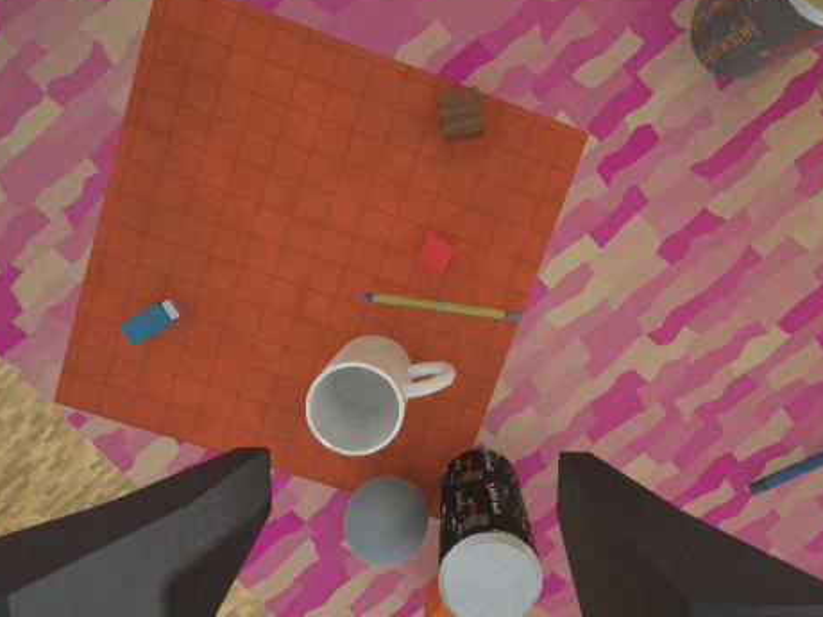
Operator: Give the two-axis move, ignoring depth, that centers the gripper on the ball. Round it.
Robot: I'd say 5 cm to the left and 16 cm down.
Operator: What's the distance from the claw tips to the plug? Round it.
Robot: Around 37 cm to the plug.
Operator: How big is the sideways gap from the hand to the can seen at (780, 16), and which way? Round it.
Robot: Roughly 20 cm to the right.
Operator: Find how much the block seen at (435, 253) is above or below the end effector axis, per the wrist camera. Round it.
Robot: Looks like 4 cm up.
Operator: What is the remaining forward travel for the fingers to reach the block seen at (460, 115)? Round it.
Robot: 26 cm forward.
